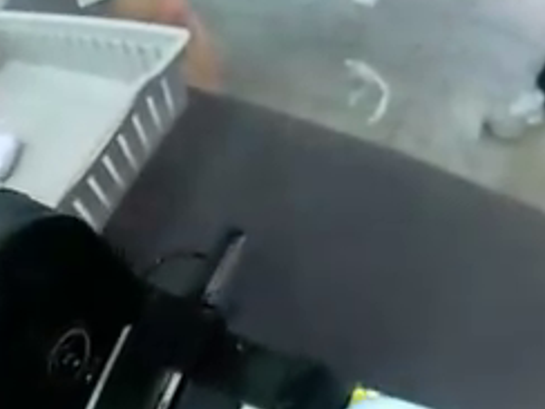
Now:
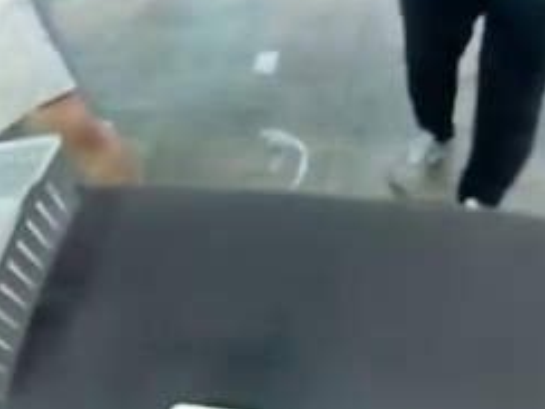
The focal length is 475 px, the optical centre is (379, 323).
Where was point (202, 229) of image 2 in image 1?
[322, 172]
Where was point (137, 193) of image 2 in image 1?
[254, 113]
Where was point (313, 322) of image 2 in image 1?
[422, 304]
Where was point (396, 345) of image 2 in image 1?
[495, 347]
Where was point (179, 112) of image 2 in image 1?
[266, 21]
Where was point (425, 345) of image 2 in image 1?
[521, 354]
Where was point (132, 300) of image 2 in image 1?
[233, 228]
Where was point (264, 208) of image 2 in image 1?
[391, 170]
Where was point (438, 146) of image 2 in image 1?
[519, 127]
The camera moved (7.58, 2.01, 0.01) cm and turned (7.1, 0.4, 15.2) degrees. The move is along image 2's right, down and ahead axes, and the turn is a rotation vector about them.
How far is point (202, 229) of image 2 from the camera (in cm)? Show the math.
Match in image 1: (322, 172)
Lens distortion: too large to triangulate
Estimated depth ≈ 36.7 cm
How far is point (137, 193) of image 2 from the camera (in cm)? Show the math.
Match in image 1: (254, 113)
Lens distortion: too large to triangulate
Estimated depth ≈ 38.3 cm
